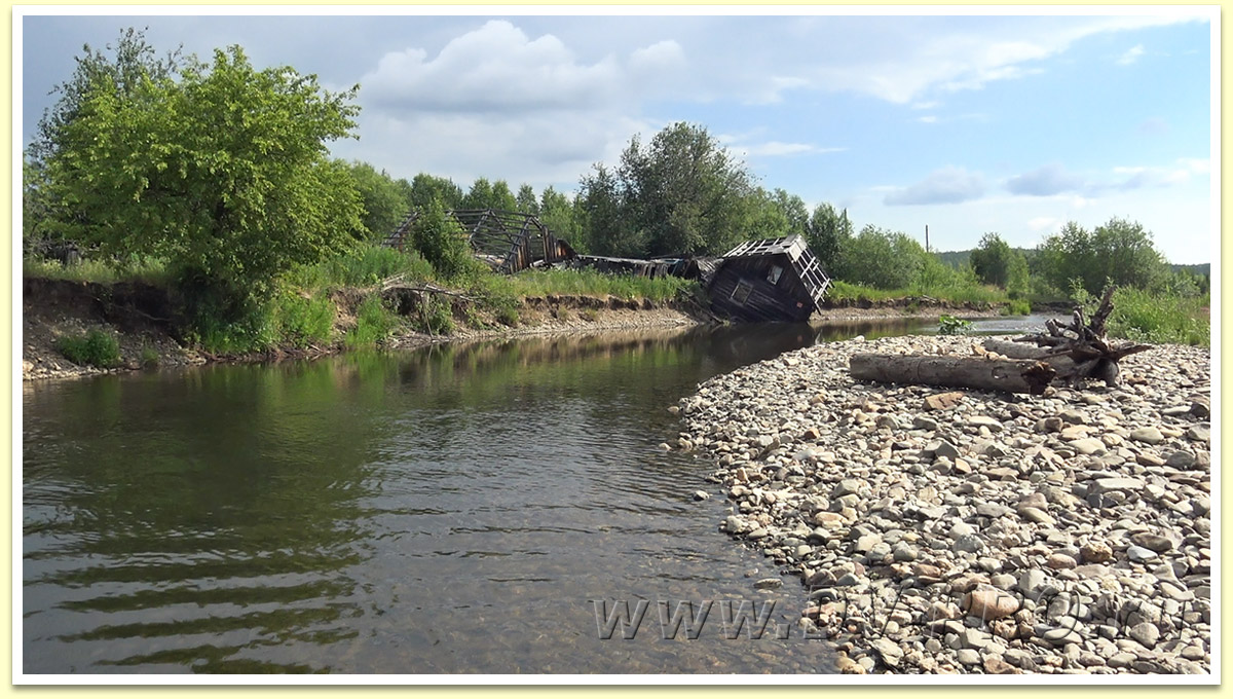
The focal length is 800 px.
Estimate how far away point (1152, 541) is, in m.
6.742
